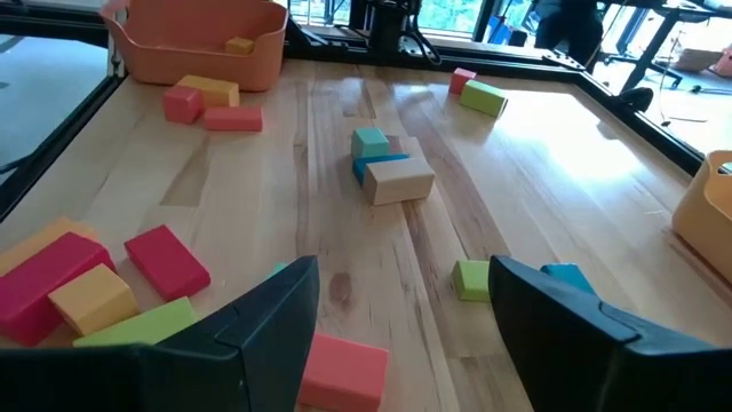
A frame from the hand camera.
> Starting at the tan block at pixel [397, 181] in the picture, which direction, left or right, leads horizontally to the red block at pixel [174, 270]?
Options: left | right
left
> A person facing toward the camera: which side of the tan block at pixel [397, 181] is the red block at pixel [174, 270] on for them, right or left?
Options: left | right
right
